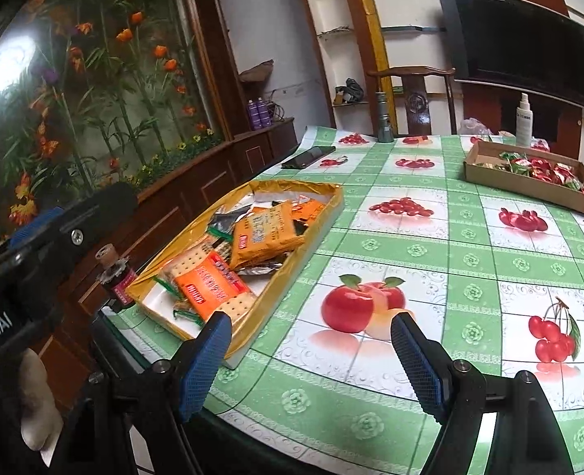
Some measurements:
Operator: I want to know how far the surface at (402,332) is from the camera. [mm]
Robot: 97 mm from the camera.
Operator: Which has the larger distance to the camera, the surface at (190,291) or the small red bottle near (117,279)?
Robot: The small red bottle near (117,279) sits farther back.
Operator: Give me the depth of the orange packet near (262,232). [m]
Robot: Depth: 0.273 m.
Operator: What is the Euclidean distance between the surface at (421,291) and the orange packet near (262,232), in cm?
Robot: About 17.6 cm apart.
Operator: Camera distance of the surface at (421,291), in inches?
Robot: Depth: 8.6 in.
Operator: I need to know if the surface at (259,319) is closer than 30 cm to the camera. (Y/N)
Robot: Y.
